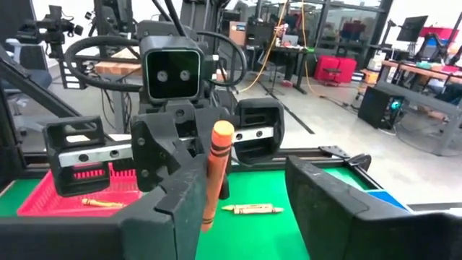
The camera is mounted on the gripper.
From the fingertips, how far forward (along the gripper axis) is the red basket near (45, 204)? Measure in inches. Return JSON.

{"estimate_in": 7.6}

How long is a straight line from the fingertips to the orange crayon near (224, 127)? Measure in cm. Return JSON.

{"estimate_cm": 2.4}

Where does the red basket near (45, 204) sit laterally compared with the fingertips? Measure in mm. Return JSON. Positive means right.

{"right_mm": -288}

